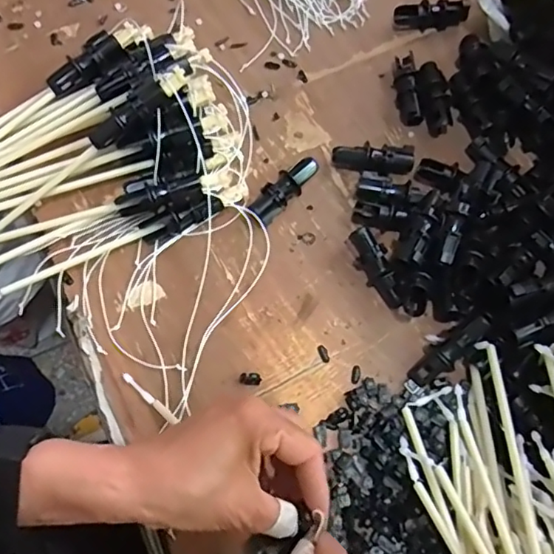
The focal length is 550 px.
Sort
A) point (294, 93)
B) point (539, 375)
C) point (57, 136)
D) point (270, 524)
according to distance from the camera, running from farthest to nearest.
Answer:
point (294, 93) > point (57, 136) > point (539, 375) > point (270, 524)

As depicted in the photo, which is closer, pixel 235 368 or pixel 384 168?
pixel 235 368

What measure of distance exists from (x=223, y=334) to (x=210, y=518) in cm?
16.2

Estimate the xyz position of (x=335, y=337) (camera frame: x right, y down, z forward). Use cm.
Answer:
(4.5, 4.7, 42.5)

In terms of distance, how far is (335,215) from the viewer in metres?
0.461

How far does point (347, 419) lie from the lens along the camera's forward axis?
15.78 inches

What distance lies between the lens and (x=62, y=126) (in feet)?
1.463

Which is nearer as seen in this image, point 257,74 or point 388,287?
point 388,287

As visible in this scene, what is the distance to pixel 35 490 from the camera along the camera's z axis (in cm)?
27.0

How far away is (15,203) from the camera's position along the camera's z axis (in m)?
0.428

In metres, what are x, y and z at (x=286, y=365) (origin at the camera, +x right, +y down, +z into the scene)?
(0.007, 0.066, 0.415)

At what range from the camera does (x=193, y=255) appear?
44.1cm

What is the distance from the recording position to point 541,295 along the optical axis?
0.395 metres

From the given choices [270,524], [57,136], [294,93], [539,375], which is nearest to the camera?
[270,524]

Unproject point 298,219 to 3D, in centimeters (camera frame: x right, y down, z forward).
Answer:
(1.8, -4.8, 45.8)

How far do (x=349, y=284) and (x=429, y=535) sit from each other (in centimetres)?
18.7

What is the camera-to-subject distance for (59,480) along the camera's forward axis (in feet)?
0.876

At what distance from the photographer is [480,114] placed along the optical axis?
1.536 feet

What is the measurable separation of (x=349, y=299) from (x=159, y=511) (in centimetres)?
22.2

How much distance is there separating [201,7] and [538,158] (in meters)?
0.335

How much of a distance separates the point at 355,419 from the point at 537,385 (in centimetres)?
12.9

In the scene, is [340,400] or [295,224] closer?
[340,400]

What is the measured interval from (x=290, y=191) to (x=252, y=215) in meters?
0.037
